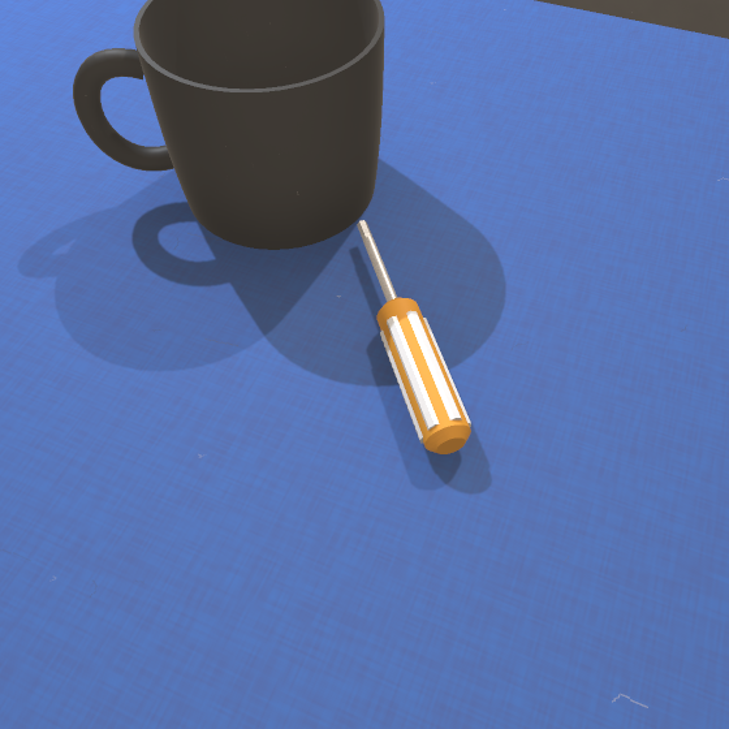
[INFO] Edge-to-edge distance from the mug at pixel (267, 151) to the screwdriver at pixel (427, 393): 7mm
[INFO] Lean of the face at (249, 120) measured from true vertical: 0°
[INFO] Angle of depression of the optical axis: 55°
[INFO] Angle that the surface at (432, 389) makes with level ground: 8°
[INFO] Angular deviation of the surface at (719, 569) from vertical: 90°
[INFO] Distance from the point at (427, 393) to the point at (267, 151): 102mm
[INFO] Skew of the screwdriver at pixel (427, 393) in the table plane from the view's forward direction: 15°
